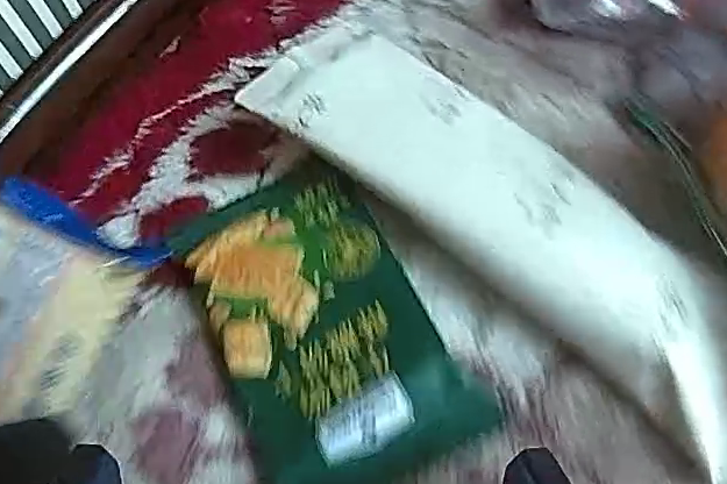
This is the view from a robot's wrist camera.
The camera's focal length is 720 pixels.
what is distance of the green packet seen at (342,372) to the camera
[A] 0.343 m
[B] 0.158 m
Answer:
[B] 0.158 m
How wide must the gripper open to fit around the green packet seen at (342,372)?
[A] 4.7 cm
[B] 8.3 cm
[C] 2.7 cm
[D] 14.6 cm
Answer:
[A] 4.7 cm
